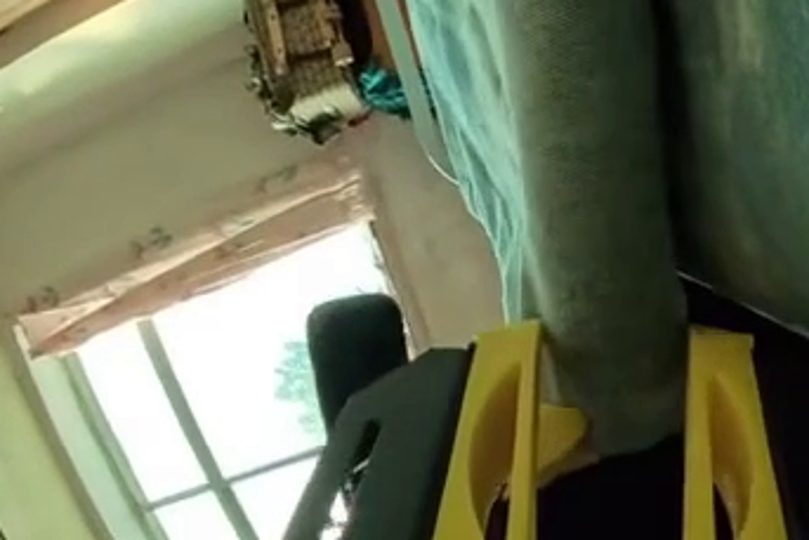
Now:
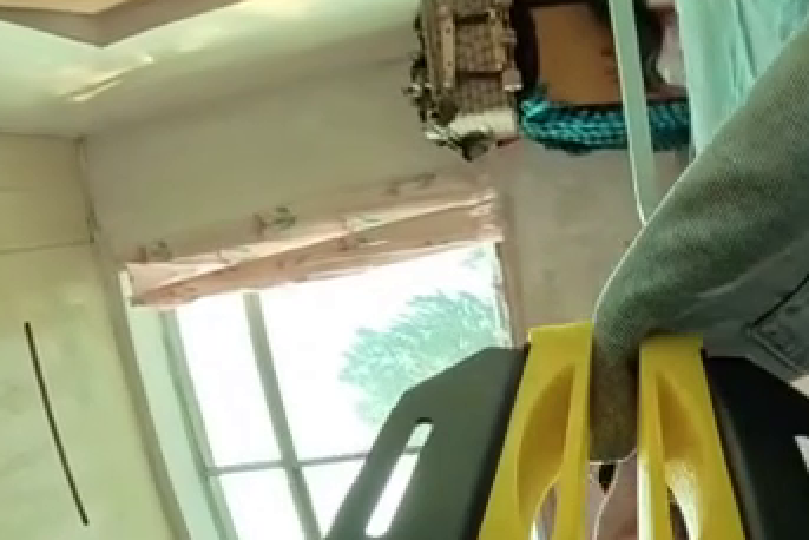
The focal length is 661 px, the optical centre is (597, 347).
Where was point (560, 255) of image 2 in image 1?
[434, 224]
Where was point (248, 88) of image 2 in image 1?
[102, 116]
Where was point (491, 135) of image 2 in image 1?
[339, 115]
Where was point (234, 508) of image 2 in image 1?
[175, 539]
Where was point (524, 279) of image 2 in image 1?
[406, 255]
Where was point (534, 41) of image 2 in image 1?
[361, 12]
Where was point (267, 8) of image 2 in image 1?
[96, 31]
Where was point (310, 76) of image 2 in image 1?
[159, 92]
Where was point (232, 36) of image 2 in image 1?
[71, 68]
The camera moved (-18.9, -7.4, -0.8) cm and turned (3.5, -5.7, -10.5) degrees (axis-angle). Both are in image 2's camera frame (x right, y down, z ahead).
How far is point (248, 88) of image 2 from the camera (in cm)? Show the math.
Match in image 1: (102, 116)
Lens distortion: too large to triangulate
Estimated depth: about 305.5 cm
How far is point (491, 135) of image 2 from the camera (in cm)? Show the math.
Match in image 1: (339, 115)
Lens distortion: too large to triangulate
Estimated depth: about 274.2 cm
